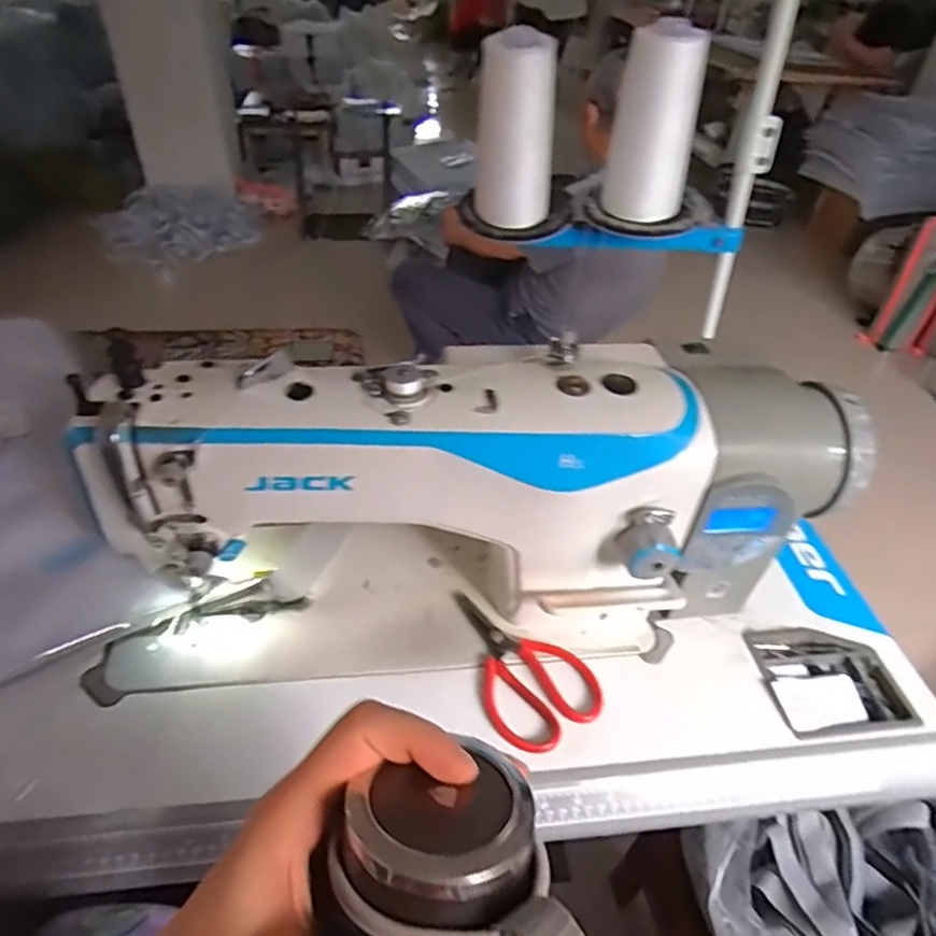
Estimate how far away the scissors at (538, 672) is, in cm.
54.2
